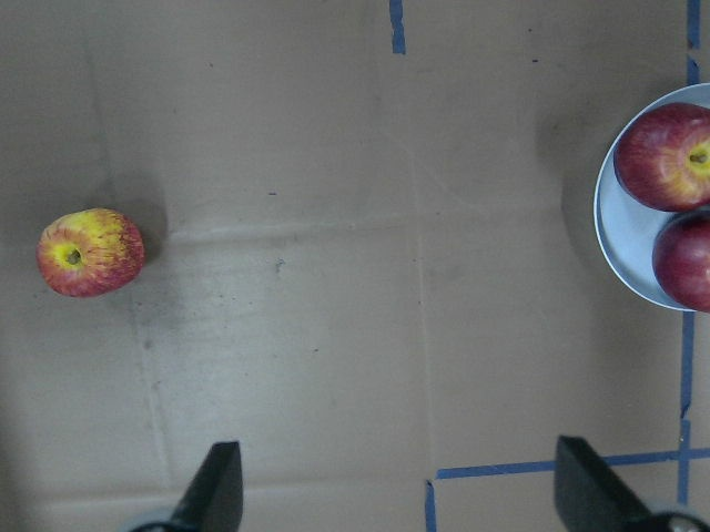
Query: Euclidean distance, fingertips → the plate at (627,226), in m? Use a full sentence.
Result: The distance from the fingertips to the plate at (627,226) is 0.353 meters.
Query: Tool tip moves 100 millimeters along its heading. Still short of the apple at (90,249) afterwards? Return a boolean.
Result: True
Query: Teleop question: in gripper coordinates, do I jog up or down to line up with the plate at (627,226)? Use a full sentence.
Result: In the gripper frame, pointing straight at the plate at (627,226) requires the gripper to move up.
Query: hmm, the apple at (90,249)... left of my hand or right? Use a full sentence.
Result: In the photo, the apple at (90,249) is found to the left of the gripper.
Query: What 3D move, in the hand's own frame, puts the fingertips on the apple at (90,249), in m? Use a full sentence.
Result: The TCP reaches the apple at (90,249) after a tool-frame translation of 0.206 meters left, 0.048 meters up and 0.215 meters forward.
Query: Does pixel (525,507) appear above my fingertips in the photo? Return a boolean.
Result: False.
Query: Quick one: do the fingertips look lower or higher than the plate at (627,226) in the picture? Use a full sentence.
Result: The fingertips are lower in the picture.
